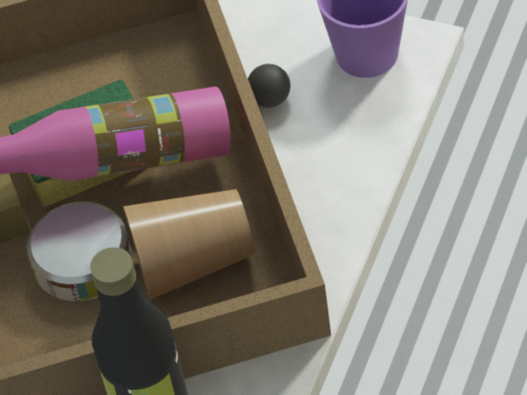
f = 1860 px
Tell me the distance between the ball at <269, 85> and the cup at <366, 41>. (Unit: metres)
0.09 m or so.
Please identify which of the bottle at <132, 332> and the cup at <366, 41> is nearest the camera.
The bottle is in front.
What's the depth of point <280, 77> in this frame? (Unit: metres)
1.65 m or so.
Compute the depth of the ball at <269, 85> in camera coordinates. (Unit: metres)
Depth: 1.65 m.
